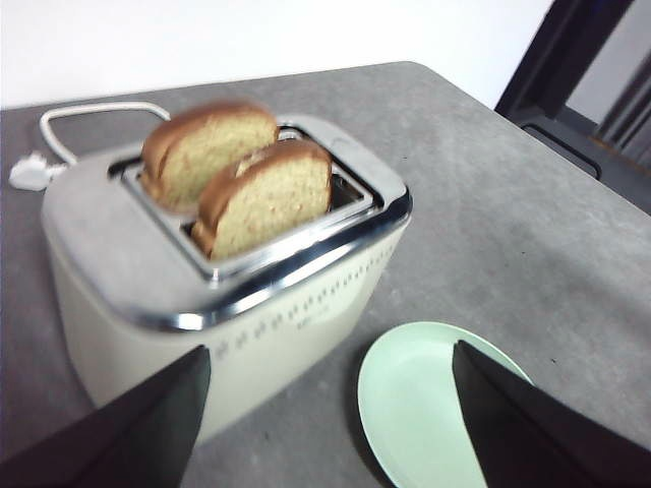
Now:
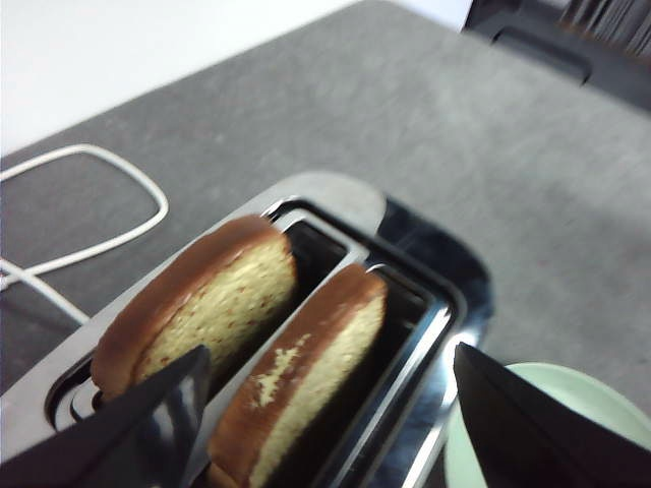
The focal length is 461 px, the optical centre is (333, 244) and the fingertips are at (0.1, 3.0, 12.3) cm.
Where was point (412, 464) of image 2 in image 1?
[319, 259]
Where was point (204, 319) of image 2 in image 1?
[215, 147]
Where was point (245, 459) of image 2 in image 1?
[218, 203]
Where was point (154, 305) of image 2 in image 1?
[187, 118]
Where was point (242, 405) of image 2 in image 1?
[225, 174]
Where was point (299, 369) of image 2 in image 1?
[262, 164]
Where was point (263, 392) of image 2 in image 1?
[238, 171]
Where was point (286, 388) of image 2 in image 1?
[251, 172]
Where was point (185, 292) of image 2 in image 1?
[208, 115]
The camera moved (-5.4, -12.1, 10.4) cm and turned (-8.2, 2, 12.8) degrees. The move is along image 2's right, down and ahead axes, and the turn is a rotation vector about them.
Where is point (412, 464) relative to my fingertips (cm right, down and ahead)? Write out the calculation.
Same point in image 1: (319, 259)
Lens distortion: small
With the camera's turn undone = (319, 259) rotated by (8.2, -2, -12.8) degrees = (299, 198)
Disparity in y = 198 - 464 = -266 px
Pixels from centre = 198 - 244 = -46 px
Depth = (focal length × move down - pixels from centre × move ahead) / disparity = (461 × (-12.1) - (-46) × 10.4) / (-266) = (-5578.1 - (-478.4)) / (-266) = -5099.7 / (-266) = 19.2 cm
Right of the camera = (x - centre x) × depth / focal length = (412 - 333) × 19.2 / 461 = 3.3 cm
Down from the camera = (y - centre y) × depth / focal length = (464 - 244) × 19.2 / 461 = 9.2 cm
Offset = (right, down, depth) - fingertips = (3.3, 9.2, 19.2) - (0.1, 3.0, 12.3) = (3.2, 6.2, 6.9) cm
Would closing now pinch that exact spot? no
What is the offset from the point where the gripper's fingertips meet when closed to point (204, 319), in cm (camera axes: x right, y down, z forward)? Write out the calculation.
Same point in image 1: (215, 147)
Lens distortion: small
With the camera's turn undone = (215, 147) rotated by (8.2, -2, -12.8) degrees = (166, 107)
Disparity in y = 107 - 319 = -212 px
Pixels from centre = 107 - 244 = -137 px
Depth = (focal length × move down - pixels from centre × move ahead) / disparity = (461 × (-12.1) - (-137) × 10.4) / (-212) = (-5578.1 - (-1424.8)) / (-212) = -4153.3 / (-212) = 19.6 cm
Right of the camera = (x - centre x) × depth / focal length = (204 - 333) × 19.6 / 461 = -5.5 cm
Down from the camera = (y - centre y) × depth / focal length = (319 - 244) × 19.6 / 461 = 3.2 cm
Offset = (right, down, depth) - fingertips = (-5.5, 3.2, 19.6) - (0.1, 3.0, 12.3) = (-5.6, 0.2, 7.3) cm
Would closing now pinch that exact spot? no
